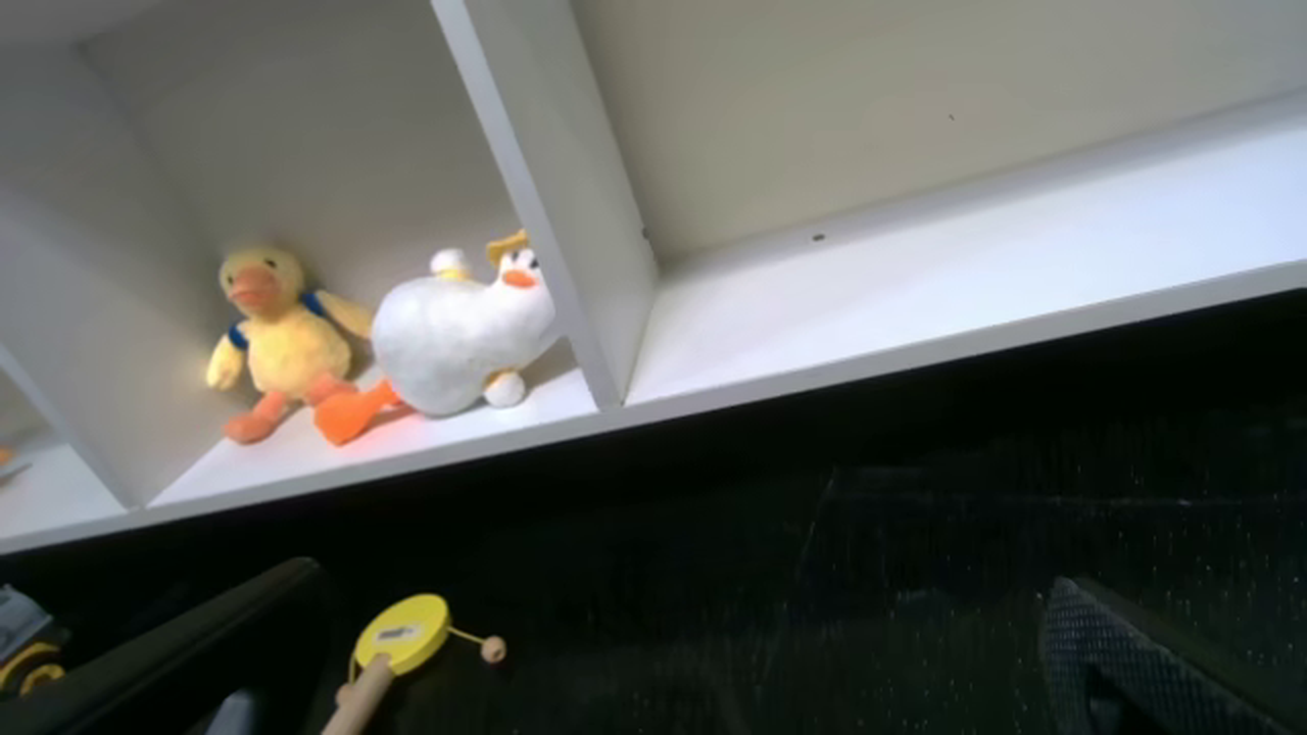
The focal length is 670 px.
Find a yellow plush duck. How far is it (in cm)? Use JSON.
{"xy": [288, 337], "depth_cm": 44.6}
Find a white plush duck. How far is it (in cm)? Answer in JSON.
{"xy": [460, 329], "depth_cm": 34.2}
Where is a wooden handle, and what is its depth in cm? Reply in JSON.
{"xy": [370, 697], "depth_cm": 31.5}
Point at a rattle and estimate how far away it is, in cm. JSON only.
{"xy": [411, 629], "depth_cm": 35.0}
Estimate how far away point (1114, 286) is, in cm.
28.0
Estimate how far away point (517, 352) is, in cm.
35.0
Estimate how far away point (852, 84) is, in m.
0.42
